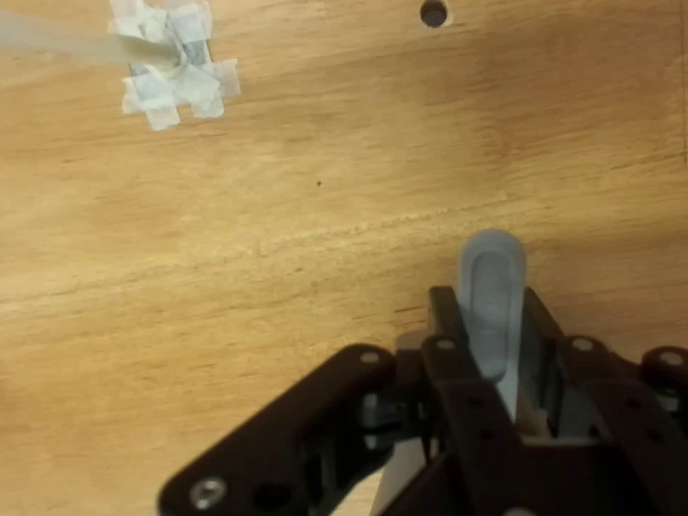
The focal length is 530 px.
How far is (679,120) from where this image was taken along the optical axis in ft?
0.58

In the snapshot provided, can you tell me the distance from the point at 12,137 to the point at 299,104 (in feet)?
0.40

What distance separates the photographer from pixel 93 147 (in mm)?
222

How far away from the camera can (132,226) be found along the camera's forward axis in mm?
230

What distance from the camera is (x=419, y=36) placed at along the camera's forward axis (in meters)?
0.19

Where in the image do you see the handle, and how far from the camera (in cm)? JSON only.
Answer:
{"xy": [494, 268], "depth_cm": 14.7}

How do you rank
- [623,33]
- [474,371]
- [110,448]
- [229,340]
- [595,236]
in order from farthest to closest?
[110,448]
[229,340]
[595,236]
[623,33]
[474,371]

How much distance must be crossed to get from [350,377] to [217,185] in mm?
129

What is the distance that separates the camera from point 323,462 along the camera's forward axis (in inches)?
3.97

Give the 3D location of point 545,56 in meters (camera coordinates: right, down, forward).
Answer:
(0.071, -0.071, 0.180)

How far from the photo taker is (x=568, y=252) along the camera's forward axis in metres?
0.20

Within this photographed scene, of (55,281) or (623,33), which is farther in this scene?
(55,281)

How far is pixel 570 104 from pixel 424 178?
0.191ft

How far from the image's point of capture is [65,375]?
0.26m

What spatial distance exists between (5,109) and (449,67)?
17.9 cm

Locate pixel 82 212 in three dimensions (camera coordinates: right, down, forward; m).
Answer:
(-0.110, -0.019, 0.232)

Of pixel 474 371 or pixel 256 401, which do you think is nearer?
pixel 474 371

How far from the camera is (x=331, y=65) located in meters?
0.20
